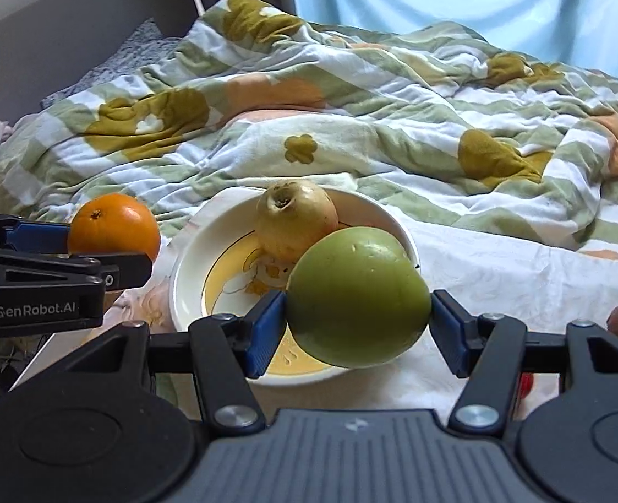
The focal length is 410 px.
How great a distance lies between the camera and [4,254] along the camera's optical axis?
12.4 centimetres

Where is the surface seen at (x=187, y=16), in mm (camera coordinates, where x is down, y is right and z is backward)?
(-919, -517, -1404)

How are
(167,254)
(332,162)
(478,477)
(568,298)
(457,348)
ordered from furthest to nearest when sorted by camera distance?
(332,162), (167,254), (568,298), (457,348), (478,477)

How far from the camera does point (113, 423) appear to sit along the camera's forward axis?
56mm

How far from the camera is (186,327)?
0.964 ft

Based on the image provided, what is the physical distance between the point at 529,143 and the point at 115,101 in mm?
974

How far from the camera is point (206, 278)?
35.1 centimetres

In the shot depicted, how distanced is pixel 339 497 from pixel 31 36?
53.42 inches

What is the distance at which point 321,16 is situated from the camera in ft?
4.78

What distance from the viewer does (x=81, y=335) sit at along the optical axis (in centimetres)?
31.6

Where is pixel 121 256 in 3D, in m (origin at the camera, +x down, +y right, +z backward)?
(0.004, -0.090, -0.182)

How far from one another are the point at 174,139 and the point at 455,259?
78.4 cm

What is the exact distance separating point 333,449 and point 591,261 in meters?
0.37

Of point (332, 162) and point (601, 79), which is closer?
point (332, 162)

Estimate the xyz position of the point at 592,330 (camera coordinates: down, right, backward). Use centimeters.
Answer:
(2.1, 6.5, -7.8)

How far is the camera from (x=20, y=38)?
0.86 metres

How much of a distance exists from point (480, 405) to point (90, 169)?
37.40 inches

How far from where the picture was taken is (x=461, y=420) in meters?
0.06

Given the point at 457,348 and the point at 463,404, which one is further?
the point at 457,348

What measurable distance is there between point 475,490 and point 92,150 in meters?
0.99

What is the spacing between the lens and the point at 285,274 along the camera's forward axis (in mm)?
350

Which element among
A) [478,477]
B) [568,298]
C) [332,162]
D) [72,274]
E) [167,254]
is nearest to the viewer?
[478,477]

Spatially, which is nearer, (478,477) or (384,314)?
(478,477)
